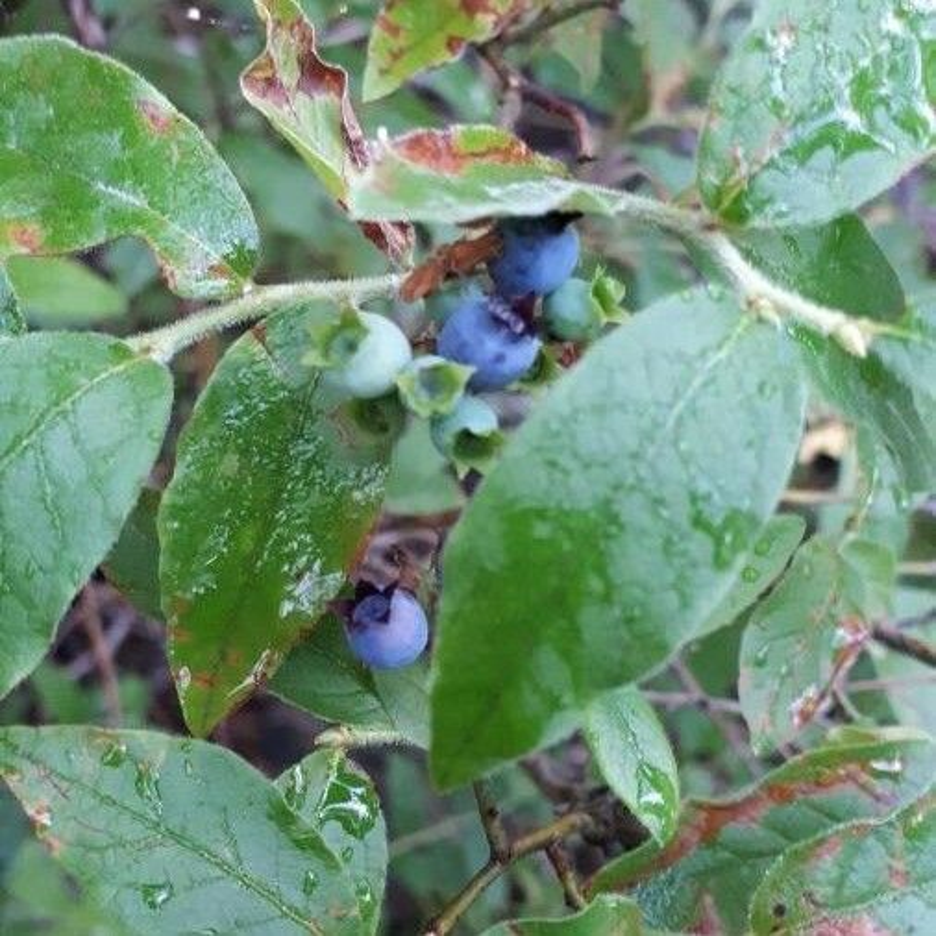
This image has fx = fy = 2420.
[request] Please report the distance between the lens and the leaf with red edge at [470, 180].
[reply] 20.2 centimetres
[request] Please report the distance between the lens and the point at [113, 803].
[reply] 23.3 centimetres
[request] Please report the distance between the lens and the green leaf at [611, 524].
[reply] 18.8 centimetres
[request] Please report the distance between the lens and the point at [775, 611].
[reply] 28.5 centimetres
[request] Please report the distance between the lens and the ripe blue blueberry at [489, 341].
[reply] 20.5 centimetres
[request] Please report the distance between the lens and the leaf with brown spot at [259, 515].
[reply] 22.6 centimetres
